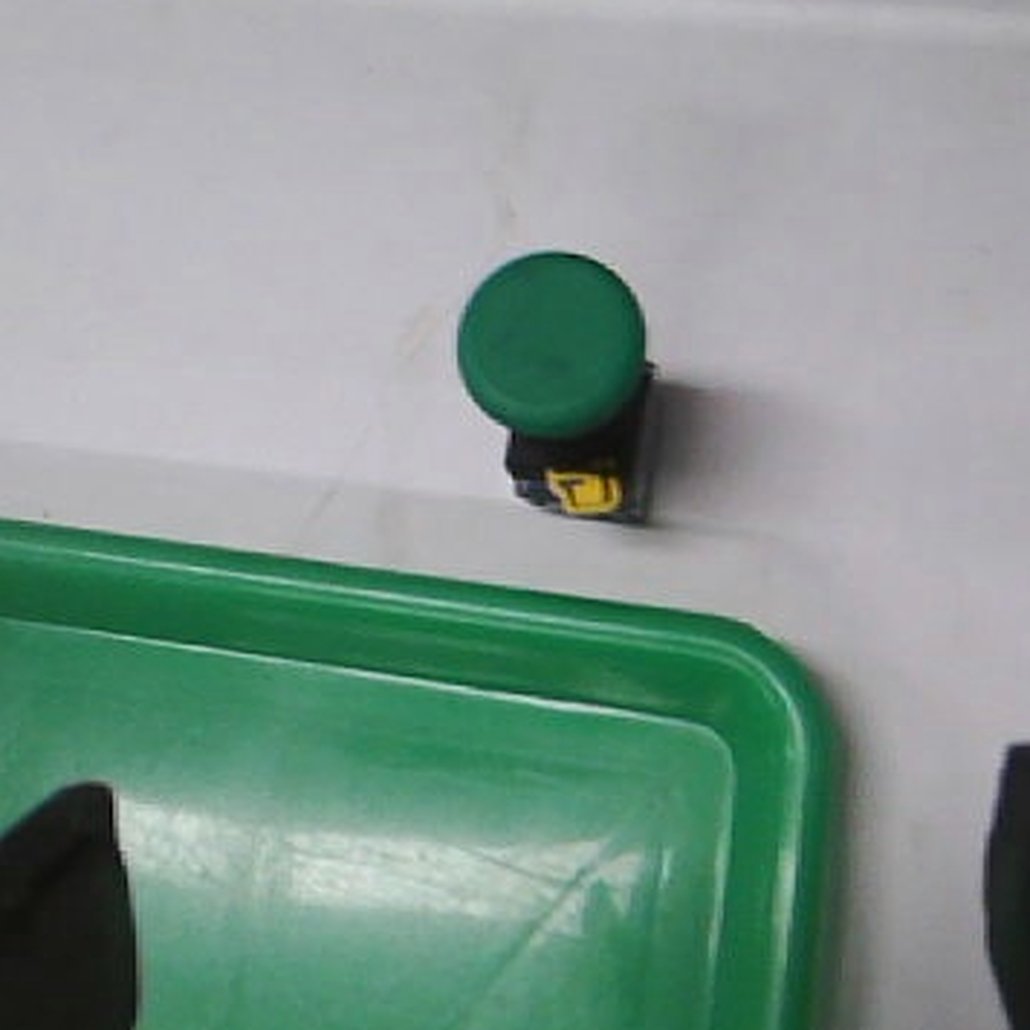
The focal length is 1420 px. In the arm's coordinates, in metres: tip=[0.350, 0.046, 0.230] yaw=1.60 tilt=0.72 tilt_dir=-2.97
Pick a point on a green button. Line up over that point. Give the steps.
Green button: at (548, 342)
Spot straight below the gripper: (696, 958)
Error right in the image ≈ -0.020 m
Error up in the image ≈ 0.113 m
Image right, in the arm's axes = (cos(yaw), sin(yaw)) = (cos(1.60), sin(1.60)) = (-0.029, 1.000)
Image up, in the arm's axes = (-sin(yaw), cos(yaw)) = (-1.000, -0.029)
Move = error right × image right + error up × image up = -0.020 × (-0.029, 1.000) + 0.113 × (-1.000, -0.029) = (-0.112, -0.023) m
Goal = tip + move = (0.350, 0.046) + (-0.112, -0.023) = (0.238, 0.023) m
Length of the move = √((-0.112)² + (-0.023)²) = 0.114 m
Already lined up (within 0.02 m)? 0.114 ≥ 0.02, so no
